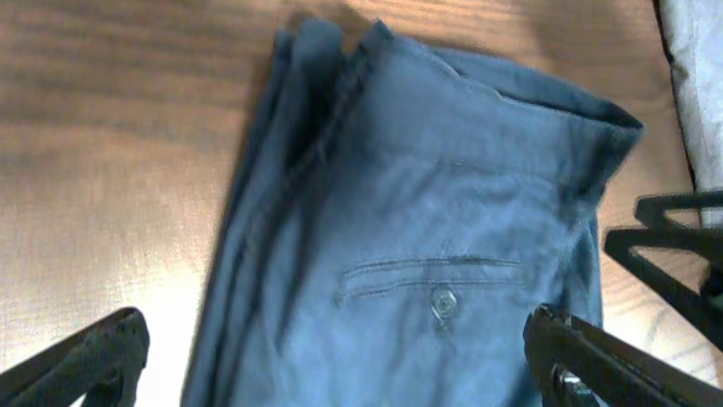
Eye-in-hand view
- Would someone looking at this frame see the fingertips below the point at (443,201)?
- Yes
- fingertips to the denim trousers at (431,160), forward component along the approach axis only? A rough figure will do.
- 13 cm
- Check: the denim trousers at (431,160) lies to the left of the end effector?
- No
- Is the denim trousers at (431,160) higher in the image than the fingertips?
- Yes
